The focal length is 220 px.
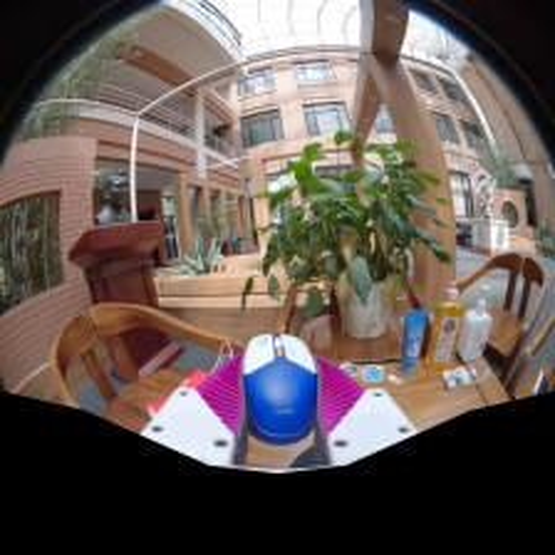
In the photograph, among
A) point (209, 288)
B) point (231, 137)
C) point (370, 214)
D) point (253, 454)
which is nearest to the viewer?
point (253, 454)

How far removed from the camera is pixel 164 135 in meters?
4.271

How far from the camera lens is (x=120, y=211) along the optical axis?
1.152 meters

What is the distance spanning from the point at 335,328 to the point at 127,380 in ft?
3.393

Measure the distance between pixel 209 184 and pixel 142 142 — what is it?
265.2 cm

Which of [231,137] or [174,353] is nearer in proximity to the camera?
[174,353]

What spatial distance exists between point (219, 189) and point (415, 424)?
7.357 metres

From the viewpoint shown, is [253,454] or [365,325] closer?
[253,454]

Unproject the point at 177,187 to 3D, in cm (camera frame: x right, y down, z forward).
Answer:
(-264.9, -236.0, 491.4)

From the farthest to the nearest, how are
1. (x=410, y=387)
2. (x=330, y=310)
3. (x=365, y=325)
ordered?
(x=330, y=310) → (x=365, y=325) → (x=410, y=387)

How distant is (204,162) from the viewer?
5848mm

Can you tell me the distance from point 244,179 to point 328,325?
8.166 metres

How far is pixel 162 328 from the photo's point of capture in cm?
79.8

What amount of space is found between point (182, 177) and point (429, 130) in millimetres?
5531

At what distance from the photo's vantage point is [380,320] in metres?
0.851

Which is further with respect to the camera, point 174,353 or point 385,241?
point 174,353

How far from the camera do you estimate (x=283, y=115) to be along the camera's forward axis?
19.142 feet

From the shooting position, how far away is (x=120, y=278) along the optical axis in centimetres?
114.7

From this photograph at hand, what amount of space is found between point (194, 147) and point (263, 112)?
2989mm

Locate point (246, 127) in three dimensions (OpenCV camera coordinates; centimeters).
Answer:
(-118.0, -561.0, 667.9)

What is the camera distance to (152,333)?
1.410 metres

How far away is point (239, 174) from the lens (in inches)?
305.80

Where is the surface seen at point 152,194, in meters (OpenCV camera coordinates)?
(-4.414, -2.895, 6.291)
